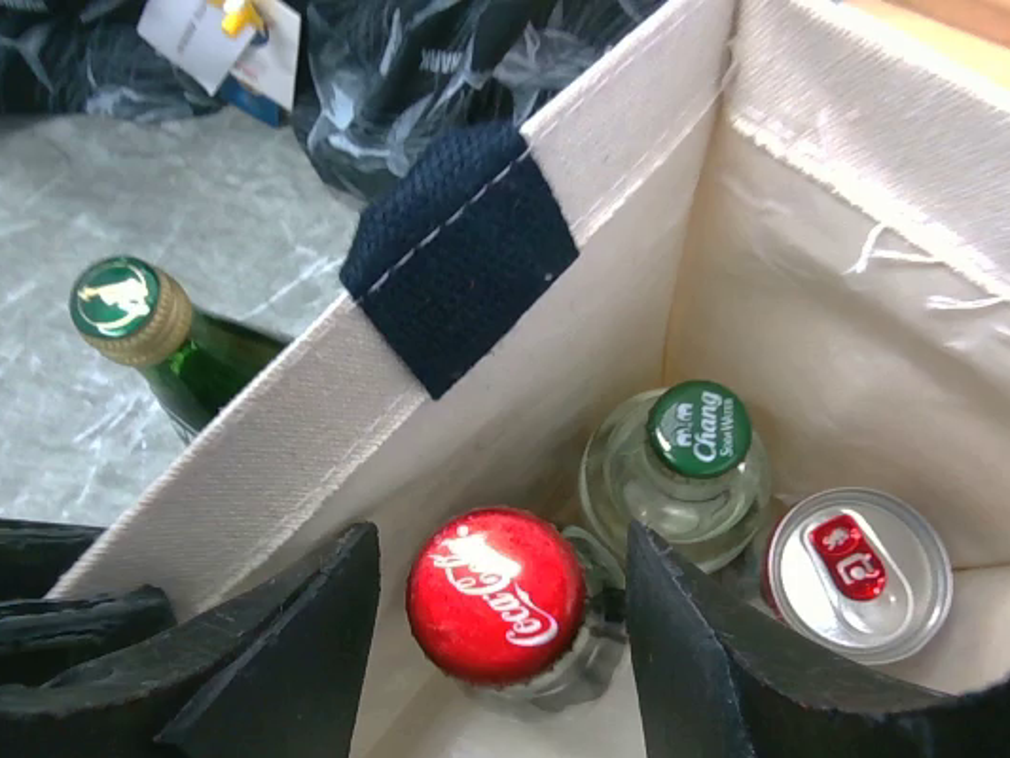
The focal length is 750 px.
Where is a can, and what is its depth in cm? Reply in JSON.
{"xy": [857, 577], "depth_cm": 21.4}
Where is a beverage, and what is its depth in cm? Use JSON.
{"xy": [675, 463], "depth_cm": 19.2}
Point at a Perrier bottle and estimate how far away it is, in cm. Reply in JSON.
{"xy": [196, 359], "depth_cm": 22.1}
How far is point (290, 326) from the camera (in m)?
0.40
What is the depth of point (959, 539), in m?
0.22
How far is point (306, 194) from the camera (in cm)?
42.1
